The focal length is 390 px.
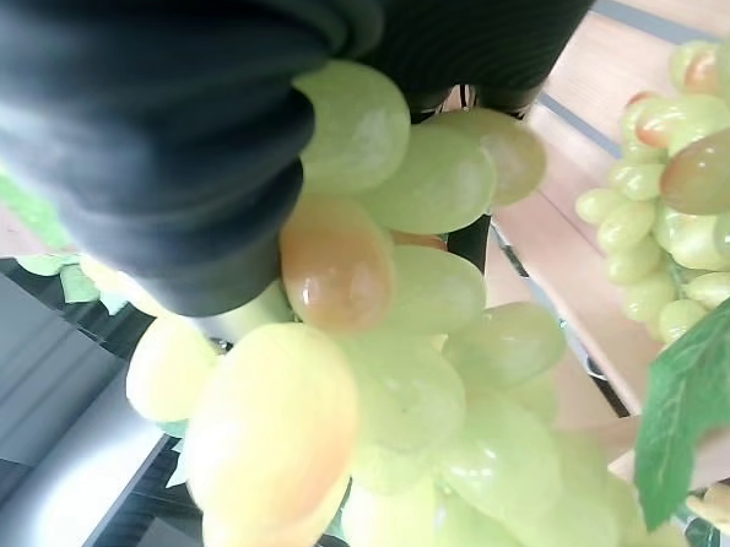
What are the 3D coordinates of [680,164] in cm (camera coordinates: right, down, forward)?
(8.8, -3.0, 11.3)

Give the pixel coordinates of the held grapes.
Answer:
(384, 390)

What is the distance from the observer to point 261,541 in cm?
6.4

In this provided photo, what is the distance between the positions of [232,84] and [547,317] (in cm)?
8.0

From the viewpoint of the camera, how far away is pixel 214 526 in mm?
65

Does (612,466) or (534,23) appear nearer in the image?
(534,23)

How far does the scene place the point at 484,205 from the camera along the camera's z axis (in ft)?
0.27

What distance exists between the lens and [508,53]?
71mm

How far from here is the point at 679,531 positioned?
9.1cm

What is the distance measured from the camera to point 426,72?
0.238 feet

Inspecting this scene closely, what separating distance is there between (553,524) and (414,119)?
8.7 cm

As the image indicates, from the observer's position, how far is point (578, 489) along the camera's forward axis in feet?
0.26

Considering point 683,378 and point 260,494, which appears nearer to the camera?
point 260,494

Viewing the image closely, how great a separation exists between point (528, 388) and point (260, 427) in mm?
62

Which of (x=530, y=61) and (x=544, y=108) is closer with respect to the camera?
(x=530, y=61)

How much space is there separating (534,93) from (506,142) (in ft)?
0.04

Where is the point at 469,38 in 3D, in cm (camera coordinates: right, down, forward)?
(1.7, -3.8, 6.7)

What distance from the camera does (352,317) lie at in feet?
0.22
